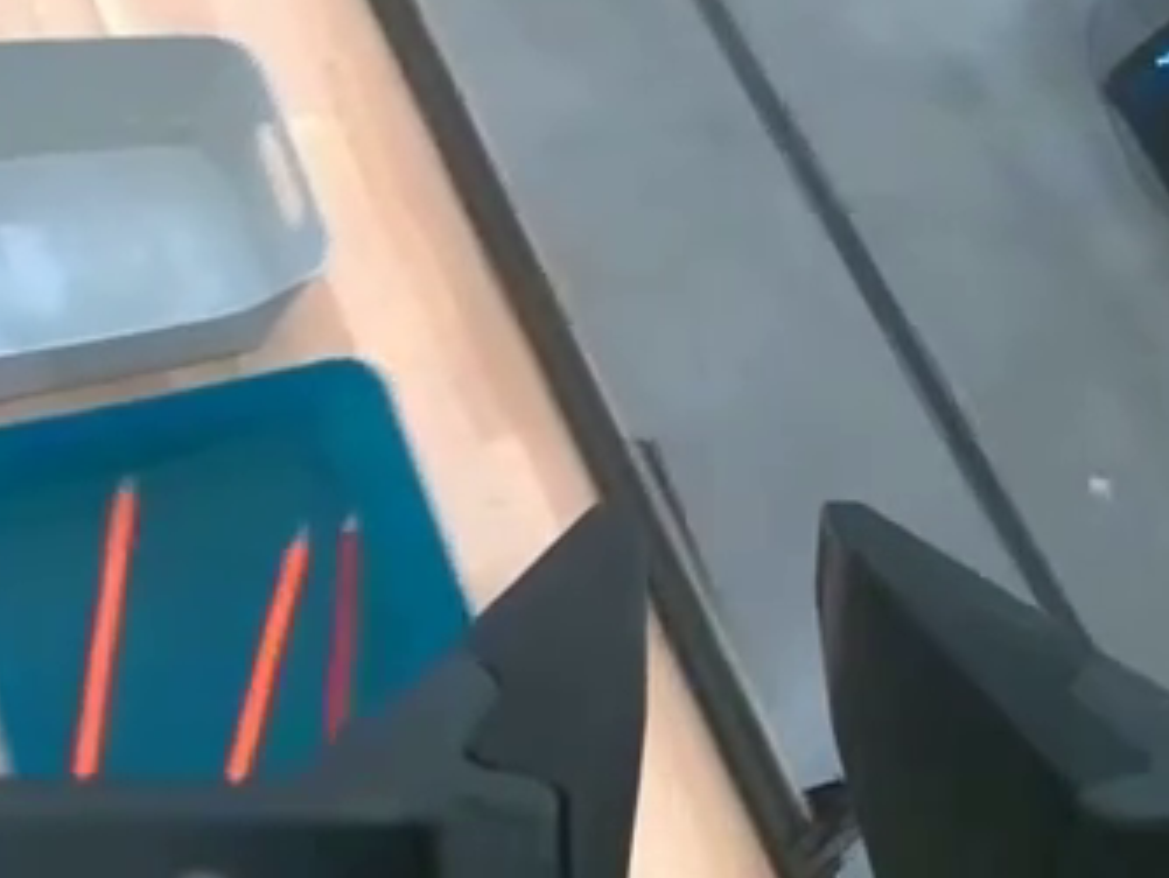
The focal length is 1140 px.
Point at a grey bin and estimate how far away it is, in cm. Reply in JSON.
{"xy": [75, 239], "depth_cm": 55.0}
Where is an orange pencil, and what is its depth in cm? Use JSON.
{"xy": [292, 557], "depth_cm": 53.0}
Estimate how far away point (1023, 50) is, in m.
2.69
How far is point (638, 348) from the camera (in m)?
1.78
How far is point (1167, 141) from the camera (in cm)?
268.7
